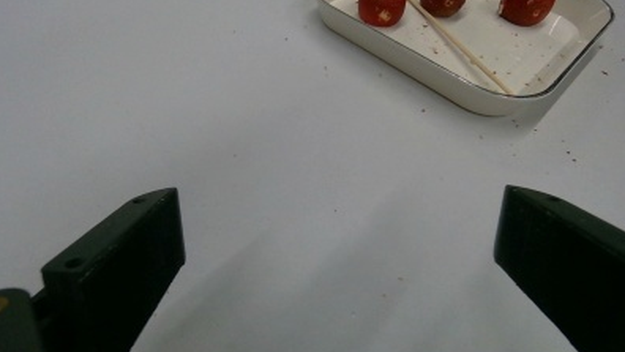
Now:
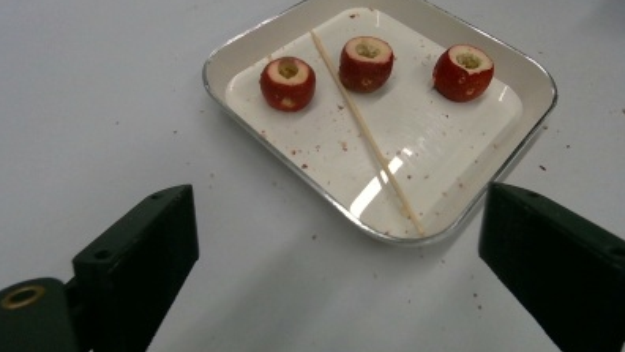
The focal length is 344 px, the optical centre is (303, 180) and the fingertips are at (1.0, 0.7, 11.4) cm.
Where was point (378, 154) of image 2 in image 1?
[467, 52]
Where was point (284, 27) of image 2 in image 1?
out of view
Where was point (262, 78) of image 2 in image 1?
out of view
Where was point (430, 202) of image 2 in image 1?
[516, 88]
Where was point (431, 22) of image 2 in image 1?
out of view
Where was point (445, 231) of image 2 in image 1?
[536, 96]
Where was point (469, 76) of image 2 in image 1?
out of view
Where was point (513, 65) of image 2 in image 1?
out of view
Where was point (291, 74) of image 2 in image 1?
out of view
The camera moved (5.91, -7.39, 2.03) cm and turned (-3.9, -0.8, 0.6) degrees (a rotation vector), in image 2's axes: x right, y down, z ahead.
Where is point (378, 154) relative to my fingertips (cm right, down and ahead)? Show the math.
Same point in image 1: (467, 52)
Lens distortion: small
With the camera's turn undone = (467, 52) rotated by (3.9, 0.8, -0.6) degrees = (476, 22)
Shift in y = 22 - 154 = -132 px
Pixels from centre = 22 - 180 = -158 px
Depth = (focal length × move down - pixels from centre × move ahead) / shift = (344 × (-7.39) - (-158) × 2.03) / (-132) = (-2542.16 - (-320.74)) / (-132) = -2221.42 / (-132) = 16.8 cm
Right of the camera = (x - centre x) × depth / focal length = (378 - 303) × 16.8 / 344 = 3.7 cm
Down from the camera = (y - centre y) × depth / focal length = (154 - 180) × 16.8 / 344 = -1.3 cm
From the fingertips = (right, down, depth) - fingertips = (3.7, -1.3, 16.8) - (1.0, 0.7, 11.4) = (2.7, -2.0, 5.4) cm
Is that point where the fingertips would close? no
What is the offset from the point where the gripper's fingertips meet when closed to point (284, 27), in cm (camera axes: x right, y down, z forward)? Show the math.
Same point in image 1: out of view, so can't triangulate
Depth ≈ 20.9 cm
Right of the camera = (x - centre x) × depth / focal length = (284 - 303) × 20.9 / 344 = -1.2 cm
Down from the camera = (y - centre y) × depth / focal length = (27 - 180) × 20.9 / 344 = -9.3 cm
From the fingertips = (right, down, depth) - fingertips = (-1.2, -9.3, 20.9) - (1.0, 0.7, 11.4) = (-2.2, -10.0, 9.5) cm
Is that point where the fingertips would close? no
